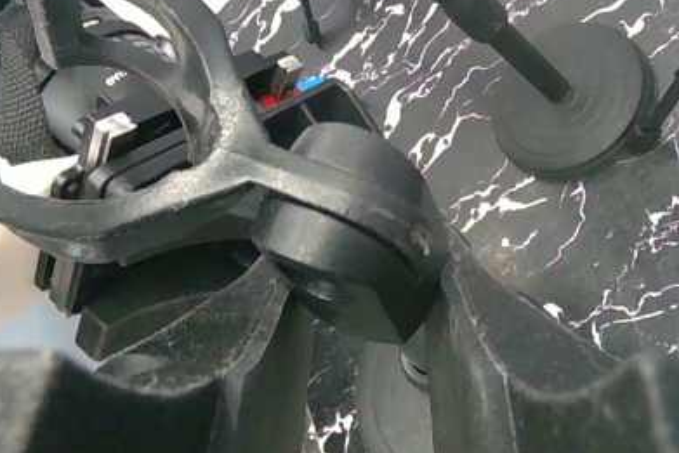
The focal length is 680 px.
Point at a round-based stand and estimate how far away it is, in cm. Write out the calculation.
Location: (568, 139)
Endpoints: (515, 164), (627, 37)
Span in the image = √((627 - 515)² + (164 - 37)²) = 169 px
Actual span ≈ 10.8 cm
Depth = focal length · actual span / span in the image = 680 · 10.8 / 169 = 43.5 cm
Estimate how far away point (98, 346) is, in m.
0.196
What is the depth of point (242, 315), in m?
0.091
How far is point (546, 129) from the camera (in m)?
0.442
